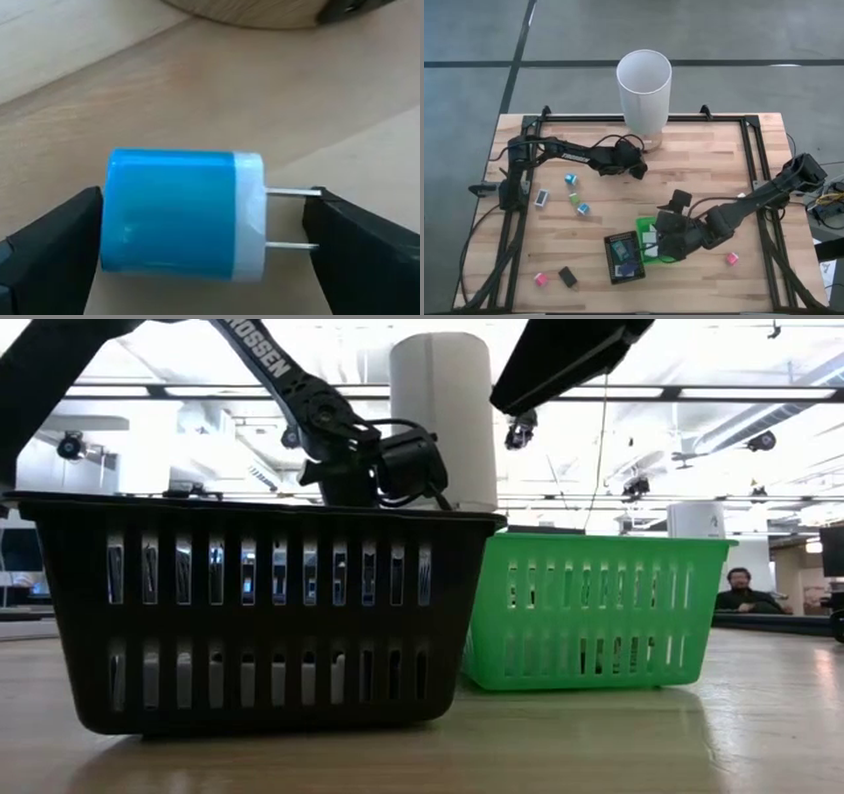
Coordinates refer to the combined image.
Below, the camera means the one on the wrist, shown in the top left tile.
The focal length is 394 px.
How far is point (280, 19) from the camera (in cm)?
10.7
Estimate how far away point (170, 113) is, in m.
0.10
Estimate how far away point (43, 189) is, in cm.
10.1
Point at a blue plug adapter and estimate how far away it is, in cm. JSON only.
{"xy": [182, 215], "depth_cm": 8.0}
